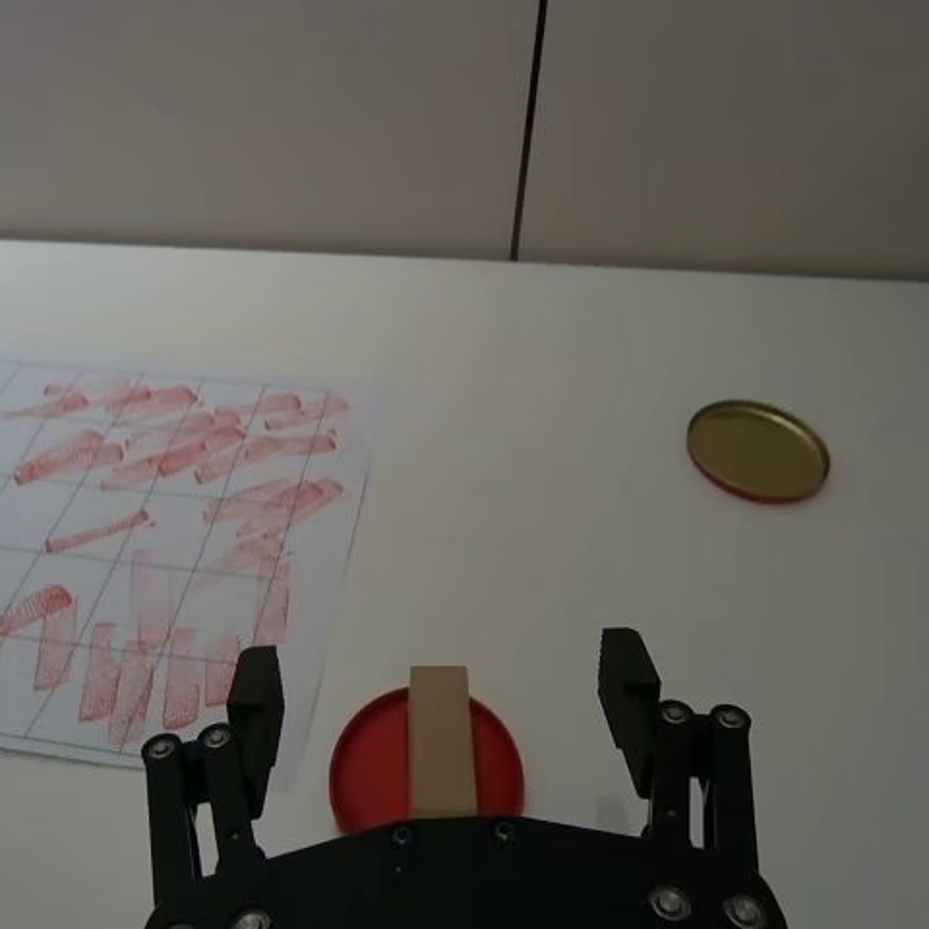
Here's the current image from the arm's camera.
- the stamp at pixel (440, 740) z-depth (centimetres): 23
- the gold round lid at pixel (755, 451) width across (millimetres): 66
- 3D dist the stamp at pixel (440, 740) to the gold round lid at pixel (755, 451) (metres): 0.22
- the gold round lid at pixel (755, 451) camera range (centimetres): 36
